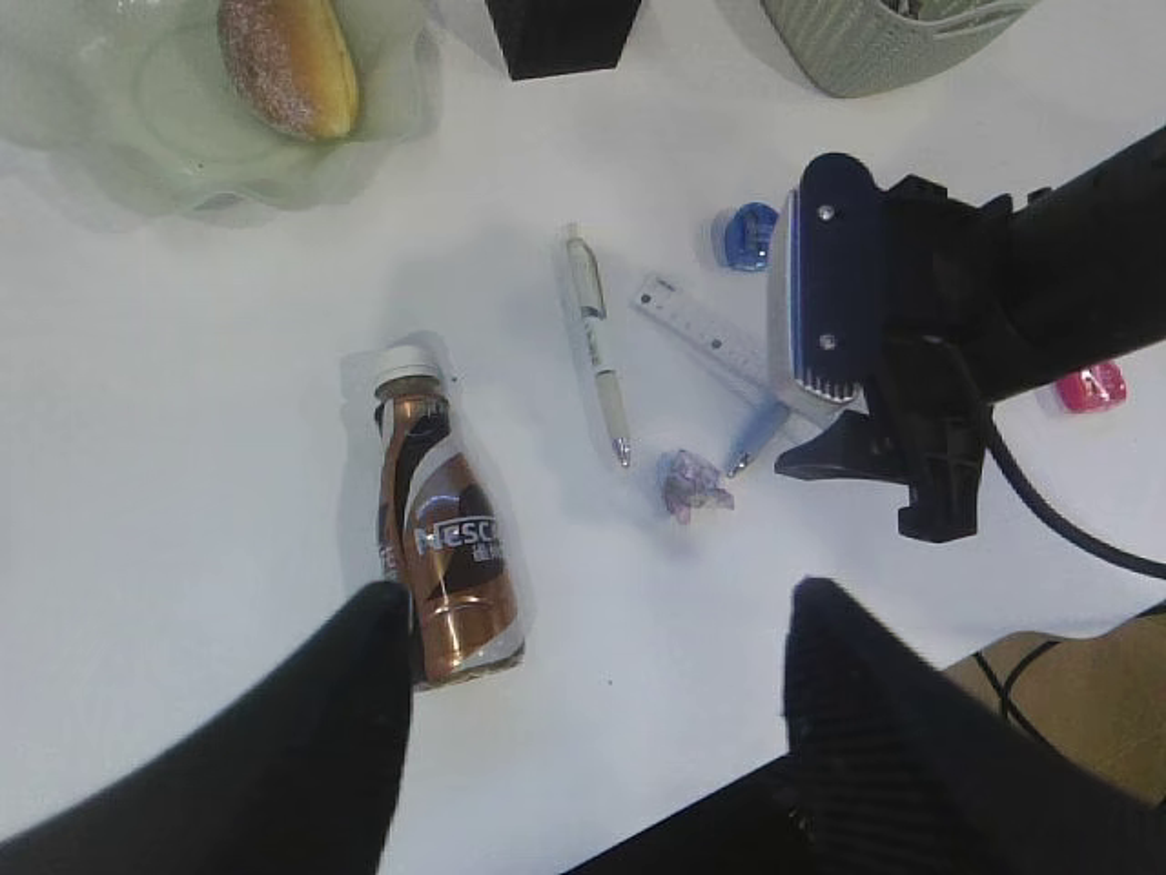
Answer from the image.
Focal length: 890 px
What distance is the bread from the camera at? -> 46.0 cm
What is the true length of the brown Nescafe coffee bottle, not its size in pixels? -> 16.4 cm
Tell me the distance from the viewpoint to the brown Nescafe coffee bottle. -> 41.2 cm
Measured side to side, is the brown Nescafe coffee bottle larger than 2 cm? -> yes
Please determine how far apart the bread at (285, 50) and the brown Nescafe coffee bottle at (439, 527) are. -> 25.7 cm
